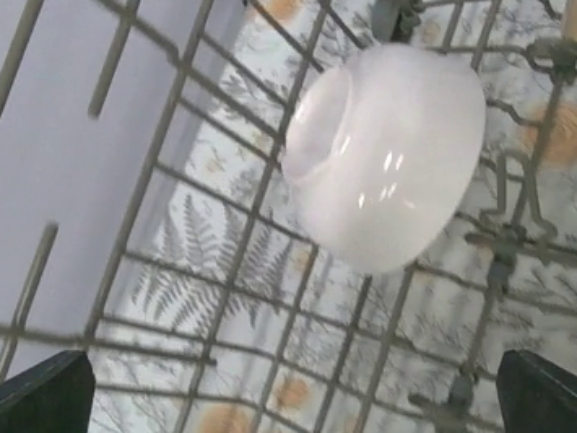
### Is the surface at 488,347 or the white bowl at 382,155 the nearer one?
The white bowl at 382,155

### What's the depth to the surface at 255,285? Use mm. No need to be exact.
449 millimeters

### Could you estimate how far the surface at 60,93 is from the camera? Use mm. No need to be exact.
476 millimeters

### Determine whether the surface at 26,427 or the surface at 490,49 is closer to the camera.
The surface at 26,427

